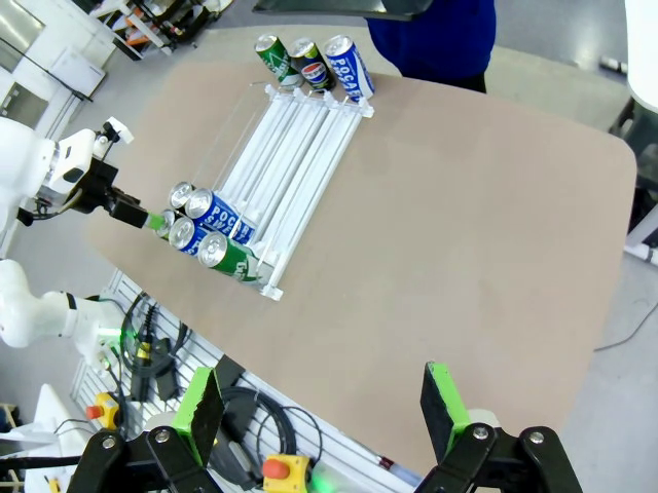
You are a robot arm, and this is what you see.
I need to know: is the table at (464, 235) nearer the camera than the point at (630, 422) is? Yes
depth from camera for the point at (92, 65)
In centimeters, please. 300
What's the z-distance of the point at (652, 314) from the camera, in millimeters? 1048
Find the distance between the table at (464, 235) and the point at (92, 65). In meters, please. 4.15
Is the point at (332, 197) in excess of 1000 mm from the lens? No
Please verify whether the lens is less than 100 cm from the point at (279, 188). Yes
